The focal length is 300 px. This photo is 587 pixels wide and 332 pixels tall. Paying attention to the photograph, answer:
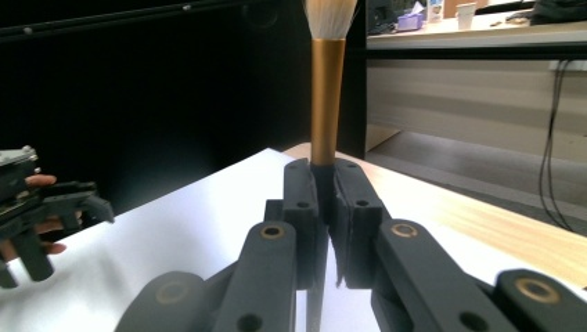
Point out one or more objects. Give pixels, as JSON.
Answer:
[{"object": "brush", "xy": [327, 104]}]

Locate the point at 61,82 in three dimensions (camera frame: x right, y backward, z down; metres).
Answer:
(-0.755, -0.974, -0.272)

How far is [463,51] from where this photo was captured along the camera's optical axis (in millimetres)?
929

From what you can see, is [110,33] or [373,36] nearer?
[110,33]

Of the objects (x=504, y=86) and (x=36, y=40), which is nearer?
(x=36, y=40)

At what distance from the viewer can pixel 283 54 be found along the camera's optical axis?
148.8 cm

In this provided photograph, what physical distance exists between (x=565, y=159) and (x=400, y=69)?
0.774 m

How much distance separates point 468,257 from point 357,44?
1150 millimetres

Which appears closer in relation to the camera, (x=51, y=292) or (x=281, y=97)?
(x=51, y=292)

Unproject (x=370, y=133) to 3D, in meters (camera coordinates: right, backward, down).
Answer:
(0.492, -1.915, -0.204)

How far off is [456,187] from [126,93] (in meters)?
1.539

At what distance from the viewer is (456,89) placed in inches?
53.05

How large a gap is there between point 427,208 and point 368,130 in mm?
1526

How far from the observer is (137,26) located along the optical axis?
42.55 inches

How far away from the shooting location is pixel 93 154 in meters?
1.067

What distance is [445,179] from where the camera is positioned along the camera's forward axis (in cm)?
157.5

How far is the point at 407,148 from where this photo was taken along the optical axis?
1.938 m

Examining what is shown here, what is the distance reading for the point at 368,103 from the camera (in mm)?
1752
